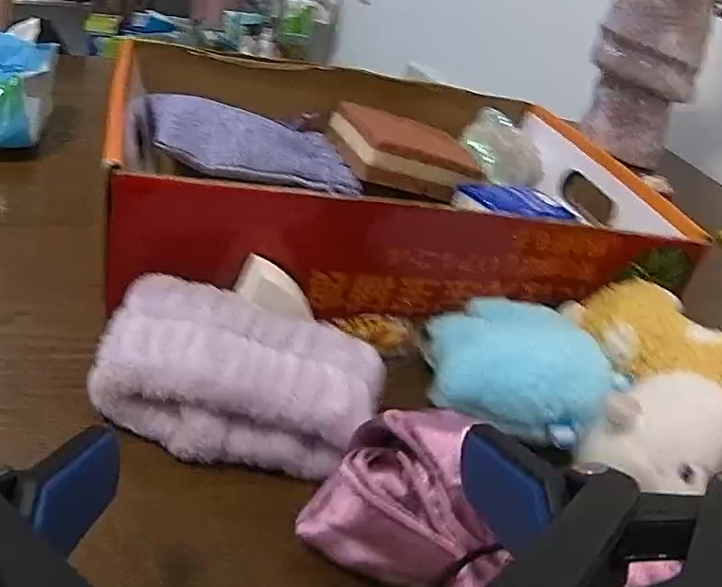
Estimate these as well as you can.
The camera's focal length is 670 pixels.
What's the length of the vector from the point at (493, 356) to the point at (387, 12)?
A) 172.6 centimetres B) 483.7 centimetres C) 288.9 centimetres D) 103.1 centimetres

A

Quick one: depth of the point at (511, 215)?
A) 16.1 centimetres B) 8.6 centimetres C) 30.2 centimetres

C

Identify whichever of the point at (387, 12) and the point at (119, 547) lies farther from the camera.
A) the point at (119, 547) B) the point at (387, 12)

B

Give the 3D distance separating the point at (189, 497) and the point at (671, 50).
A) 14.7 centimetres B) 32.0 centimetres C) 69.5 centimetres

C

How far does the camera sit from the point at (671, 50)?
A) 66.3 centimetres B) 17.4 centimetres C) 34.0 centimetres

A

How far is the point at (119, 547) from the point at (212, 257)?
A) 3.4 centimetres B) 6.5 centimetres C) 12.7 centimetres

C

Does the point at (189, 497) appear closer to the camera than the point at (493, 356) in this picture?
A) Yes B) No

A

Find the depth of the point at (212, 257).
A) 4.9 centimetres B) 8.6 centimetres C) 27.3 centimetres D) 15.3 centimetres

C

